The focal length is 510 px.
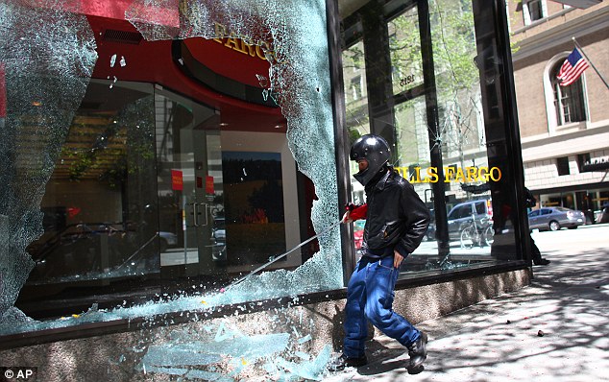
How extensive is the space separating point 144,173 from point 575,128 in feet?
93.9

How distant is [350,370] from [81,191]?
7.02 meters

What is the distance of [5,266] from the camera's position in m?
3.46

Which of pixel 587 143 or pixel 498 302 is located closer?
pixel 498 302

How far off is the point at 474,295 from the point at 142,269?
5.68m

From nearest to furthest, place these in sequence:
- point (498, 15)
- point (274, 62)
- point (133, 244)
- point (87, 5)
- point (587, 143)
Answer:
point (87, 5)
point (274, 62)
point (498, 15)
point (133, 244)
point (587, 143)

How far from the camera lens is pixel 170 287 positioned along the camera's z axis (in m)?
6.88

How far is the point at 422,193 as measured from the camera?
632 cm

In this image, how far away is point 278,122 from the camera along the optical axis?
8.54 meters

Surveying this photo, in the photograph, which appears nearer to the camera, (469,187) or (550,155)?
(469,187)

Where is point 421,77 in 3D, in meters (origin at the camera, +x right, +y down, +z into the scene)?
(1.69, -1.64, 7.29)

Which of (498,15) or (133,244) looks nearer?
(498,15)

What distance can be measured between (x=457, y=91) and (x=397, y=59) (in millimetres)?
975

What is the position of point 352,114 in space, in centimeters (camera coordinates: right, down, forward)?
(57, -91, 604)

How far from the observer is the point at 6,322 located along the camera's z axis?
328cm

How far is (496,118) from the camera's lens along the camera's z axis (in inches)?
262

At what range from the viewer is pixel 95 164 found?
30.4 feet

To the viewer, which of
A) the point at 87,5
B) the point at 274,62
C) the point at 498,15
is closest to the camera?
the point at 87,5

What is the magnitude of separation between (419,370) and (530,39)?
3379 centimetres

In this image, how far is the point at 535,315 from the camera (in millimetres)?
4863

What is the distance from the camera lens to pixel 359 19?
20.9 feet

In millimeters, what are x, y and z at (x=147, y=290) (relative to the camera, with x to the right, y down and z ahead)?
(-2066, 1308, 6645)

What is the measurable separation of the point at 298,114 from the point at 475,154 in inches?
124
